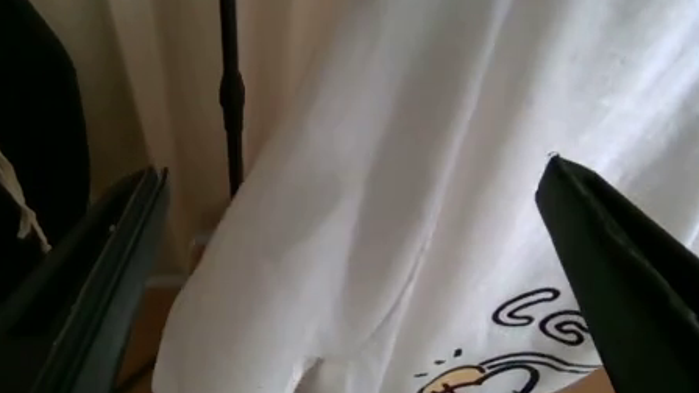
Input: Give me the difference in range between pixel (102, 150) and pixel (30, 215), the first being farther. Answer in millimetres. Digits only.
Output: 390
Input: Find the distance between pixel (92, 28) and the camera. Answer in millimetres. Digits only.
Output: 709
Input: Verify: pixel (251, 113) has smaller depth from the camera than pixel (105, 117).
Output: no
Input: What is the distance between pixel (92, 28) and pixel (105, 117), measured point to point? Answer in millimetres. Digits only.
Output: 167
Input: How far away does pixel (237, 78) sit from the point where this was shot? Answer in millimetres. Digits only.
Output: 649
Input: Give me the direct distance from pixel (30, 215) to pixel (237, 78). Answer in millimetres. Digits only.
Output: 297
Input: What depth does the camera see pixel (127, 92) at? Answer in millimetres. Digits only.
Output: 824
